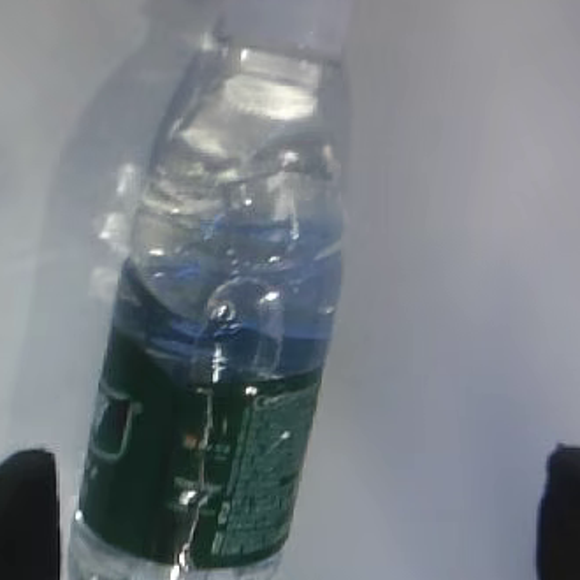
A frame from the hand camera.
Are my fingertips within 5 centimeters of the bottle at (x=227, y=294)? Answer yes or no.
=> No.
